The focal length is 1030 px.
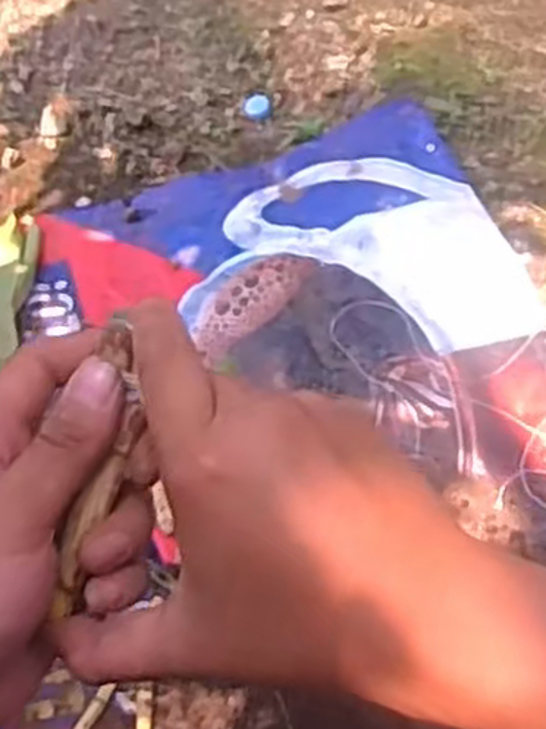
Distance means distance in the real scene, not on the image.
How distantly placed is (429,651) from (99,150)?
114.1 centimetres

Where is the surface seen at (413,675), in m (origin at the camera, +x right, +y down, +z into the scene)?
(0.041, 0.091, 0.293)

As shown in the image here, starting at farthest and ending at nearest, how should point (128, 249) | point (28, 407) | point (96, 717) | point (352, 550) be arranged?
point (128, 249) → point (96, 717) → point (28, 407) → point (352, 550)

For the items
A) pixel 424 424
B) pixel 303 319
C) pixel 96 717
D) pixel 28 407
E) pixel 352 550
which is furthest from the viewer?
pixel 303 319

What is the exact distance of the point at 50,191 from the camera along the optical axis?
1294mm

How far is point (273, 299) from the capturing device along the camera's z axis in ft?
3.556

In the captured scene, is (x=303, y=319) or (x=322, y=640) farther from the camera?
(x=303, y=319)

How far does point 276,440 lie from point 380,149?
0.978 metres

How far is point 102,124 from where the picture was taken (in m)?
1.383

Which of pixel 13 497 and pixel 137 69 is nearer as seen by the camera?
pixel 13 497

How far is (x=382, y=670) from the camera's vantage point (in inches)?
11.63

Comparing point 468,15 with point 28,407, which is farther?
point 468,15

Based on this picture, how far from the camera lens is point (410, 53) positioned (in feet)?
4.540

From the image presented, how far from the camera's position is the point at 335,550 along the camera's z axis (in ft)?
0.968

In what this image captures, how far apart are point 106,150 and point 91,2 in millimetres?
381

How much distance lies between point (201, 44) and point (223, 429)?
1297 mm

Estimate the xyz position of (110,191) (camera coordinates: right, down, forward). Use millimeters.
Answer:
(-197, -209, 1283)

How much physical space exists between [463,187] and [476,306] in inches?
7.07

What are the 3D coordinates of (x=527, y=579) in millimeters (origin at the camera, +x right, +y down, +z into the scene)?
(75, 63, 294)

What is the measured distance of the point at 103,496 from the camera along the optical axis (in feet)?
1.128

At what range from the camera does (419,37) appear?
141.9 centimetres

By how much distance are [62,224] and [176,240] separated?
0.143 m

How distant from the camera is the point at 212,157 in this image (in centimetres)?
130.9
